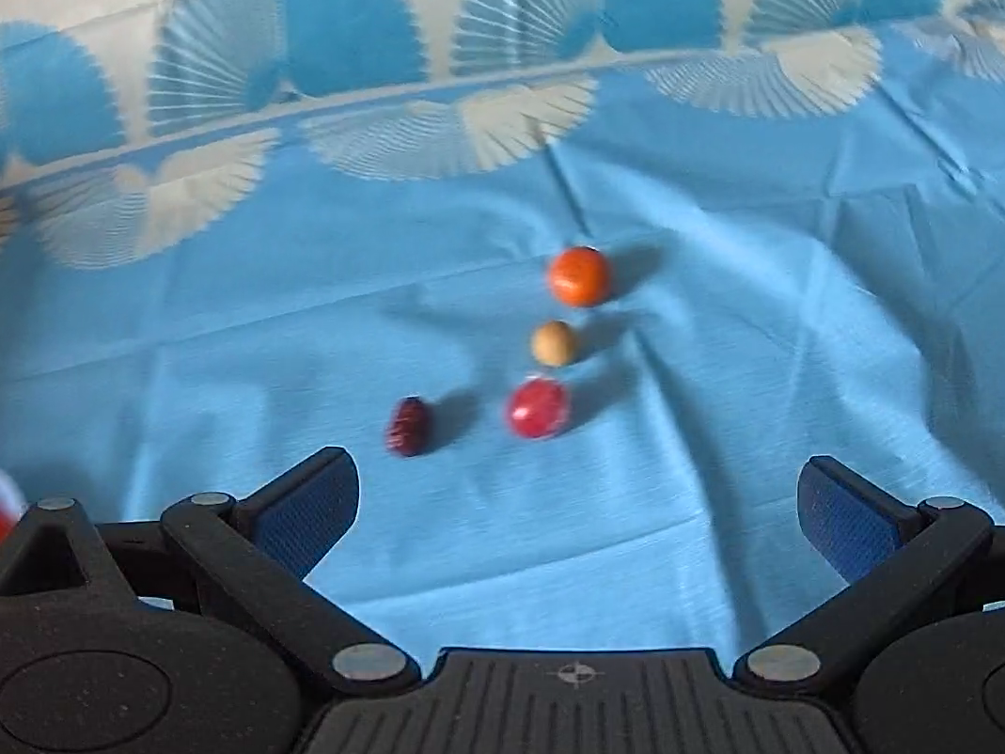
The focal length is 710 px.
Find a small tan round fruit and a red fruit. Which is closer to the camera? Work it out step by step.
Small tan round fruit: pixel (556, 344), depth ≈ 38.0 cm
Red fruit: pixel (540, 403), depth ≈ 34.5 cm
Depths: 34.5 < 38.0
Closer to the camera: red fruit
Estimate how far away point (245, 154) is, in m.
0.573
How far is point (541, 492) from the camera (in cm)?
32.8
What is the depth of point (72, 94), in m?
0.516
